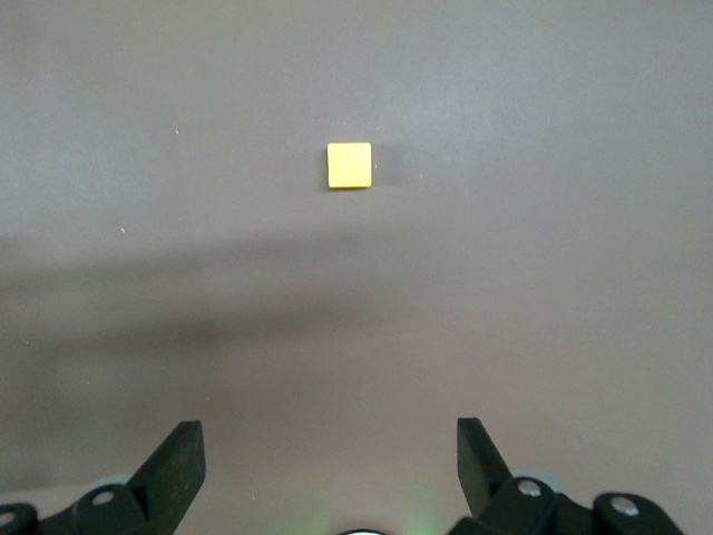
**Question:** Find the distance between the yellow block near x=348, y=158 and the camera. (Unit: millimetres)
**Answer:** Approx. 504mm.

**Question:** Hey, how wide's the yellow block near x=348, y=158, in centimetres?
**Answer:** Approx. 5.1cm.

